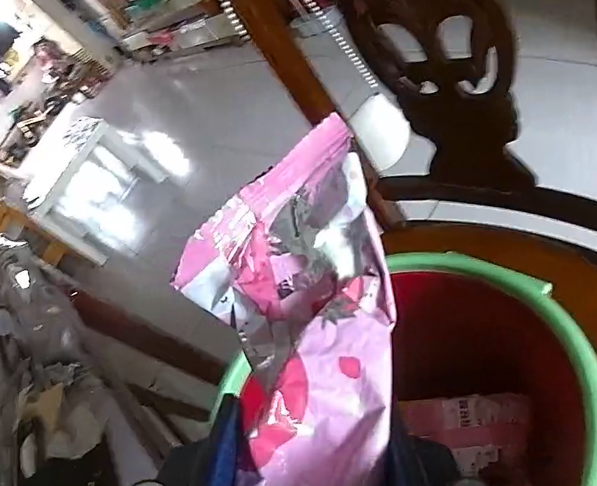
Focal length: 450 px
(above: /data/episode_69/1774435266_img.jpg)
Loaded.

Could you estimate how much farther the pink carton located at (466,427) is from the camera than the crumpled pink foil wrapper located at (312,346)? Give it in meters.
The gap is 0.19 metres.
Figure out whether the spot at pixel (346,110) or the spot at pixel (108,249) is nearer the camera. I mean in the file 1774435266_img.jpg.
The spot at pixel (346,110) is the nearer one.
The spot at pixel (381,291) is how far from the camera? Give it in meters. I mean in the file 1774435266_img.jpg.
0.11 metres, roughly.
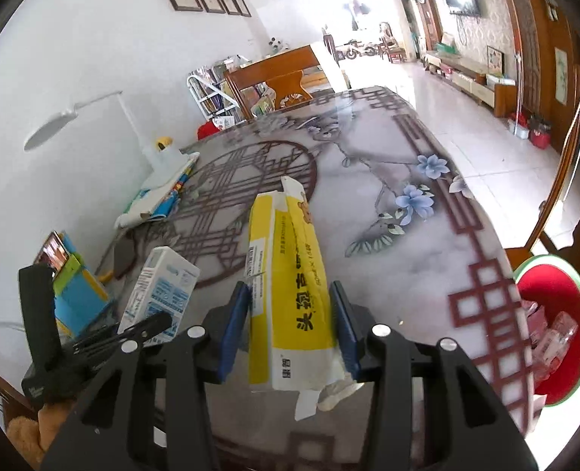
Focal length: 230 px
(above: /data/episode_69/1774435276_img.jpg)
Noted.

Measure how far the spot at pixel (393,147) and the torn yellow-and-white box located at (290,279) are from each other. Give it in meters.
Roughly 0.37 metres.
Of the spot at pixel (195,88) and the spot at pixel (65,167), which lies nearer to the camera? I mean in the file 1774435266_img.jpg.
Pretty sure it's the spot at pixel (65,167).
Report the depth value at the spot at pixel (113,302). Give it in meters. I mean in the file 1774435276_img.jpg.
Maybe 0.38 metres.
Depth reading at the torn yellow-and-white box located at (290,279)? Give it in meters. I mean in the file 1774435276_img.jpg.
Approximately 0.11 metres.
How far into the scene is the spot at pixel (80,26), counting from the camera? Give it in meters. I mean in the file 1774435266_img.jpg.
I'd estimate 4.05 metres.
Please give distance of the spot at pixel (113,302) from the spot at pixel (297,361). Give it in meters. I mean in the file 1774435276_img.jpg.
They're about 0.49 metres apart.
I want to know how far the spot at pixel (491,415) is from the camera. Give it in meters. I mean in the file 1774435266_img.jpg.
About 0.29 metres.
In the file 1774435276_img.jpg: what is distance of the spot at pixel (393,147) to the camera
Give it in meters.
I'd estimate 0.37 metres.
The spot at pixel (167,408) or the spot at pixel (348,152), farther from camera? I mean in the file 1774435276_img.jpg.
That would be the spot at pixel (348,152).
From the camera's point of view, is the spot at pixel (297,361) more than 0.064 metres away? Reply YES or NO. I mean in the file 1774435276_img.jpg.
YES
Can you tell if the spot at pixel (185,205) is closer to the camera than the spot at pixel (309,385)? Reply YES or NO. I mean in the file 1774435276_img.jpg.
NO
